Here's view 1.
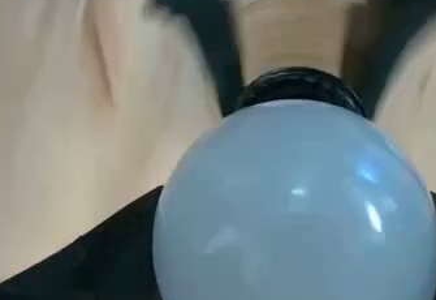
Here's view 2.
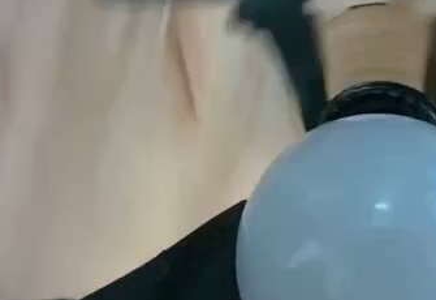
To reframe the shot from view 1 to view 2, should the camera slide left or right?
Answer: left
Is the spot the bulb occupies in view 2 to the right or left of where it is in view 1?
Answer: right
